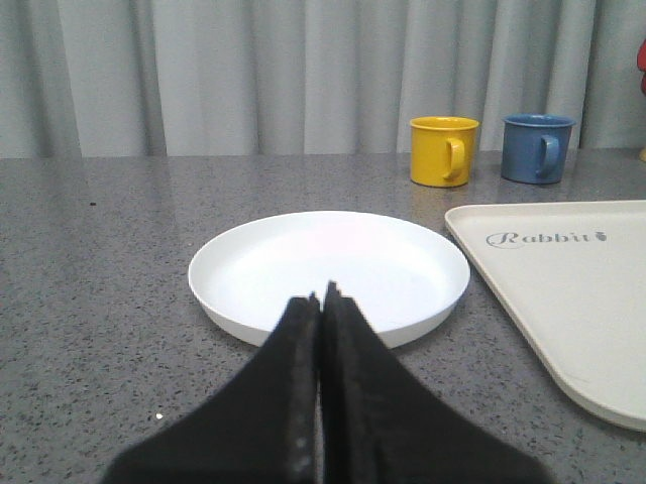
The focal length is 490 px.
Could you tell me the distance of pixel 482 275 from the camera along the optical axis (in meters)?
0.337

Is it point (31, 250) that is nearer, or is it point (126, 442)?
point (126, 442)

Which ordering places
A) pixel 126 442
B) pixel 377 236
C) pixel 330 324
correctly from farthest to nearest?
pixel 377 236, pixel 126 442, pixel 330 324

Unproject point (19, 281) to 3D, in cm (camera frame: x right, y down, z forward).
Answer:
(-21.7, 4.4, 35.6)

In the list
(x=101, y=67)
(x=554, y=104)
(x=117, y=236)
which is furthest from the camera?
(x=554, y=104)

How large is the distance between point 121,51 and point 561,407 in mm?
643

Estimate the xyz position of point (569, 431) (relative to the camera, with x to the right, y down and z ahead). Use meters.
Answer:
(0.106, 0.092, 0.216)

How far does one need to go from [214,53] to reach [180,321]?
453mm

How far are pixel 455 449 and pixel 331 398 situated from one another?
0.035 m

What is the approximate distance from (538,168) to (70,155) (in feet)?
2.049

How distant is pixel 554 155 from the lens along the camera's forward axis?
529 millimetres

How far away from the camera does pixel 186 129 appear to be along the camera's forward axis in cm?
69.1

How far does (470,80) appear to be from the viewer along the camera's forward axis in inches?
27.41

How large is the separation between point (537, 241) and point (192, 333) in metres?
0.277

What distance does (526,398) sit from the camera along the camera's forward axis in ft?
0.771

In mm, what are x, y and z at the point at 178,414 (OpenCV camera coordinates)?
(-67, 89, 228)

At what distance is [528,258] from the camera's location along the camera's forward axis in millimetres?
373

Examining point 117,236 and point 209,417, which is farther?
point 117,236

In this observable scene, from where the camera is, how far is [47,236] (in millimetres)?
436

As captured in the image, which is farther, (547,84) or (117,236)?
(547,84)

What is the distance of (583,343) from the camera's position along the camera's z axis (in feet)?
0.890

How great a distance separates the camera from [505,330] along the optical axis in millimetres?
289

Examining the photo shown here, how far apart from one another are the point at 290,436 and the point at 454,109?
699 millimetres
